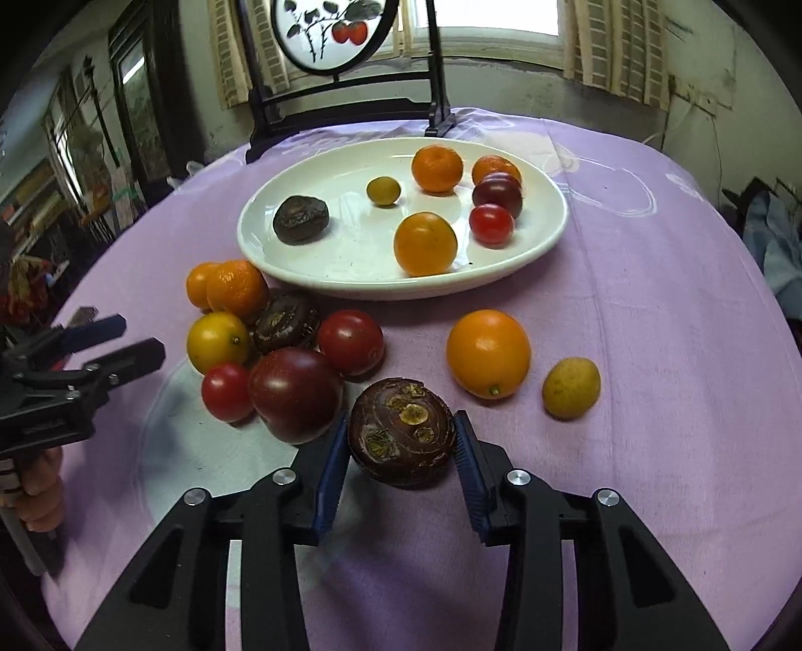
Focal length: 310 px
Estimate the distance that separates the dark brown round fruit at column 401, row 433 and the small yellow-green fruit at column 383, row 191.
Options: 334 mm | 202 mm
202 mm
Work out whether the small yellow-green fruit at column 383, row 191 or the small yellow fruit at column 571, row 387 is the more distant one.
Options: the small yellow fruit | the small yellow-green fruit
the small yellow-green fruit
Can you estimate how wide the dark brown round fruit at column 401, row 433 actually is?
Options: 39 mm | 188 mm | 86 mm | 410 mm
39 mm
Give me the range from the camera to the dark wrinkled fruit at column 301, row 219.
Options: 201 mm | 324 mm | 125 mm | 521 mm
201 mm
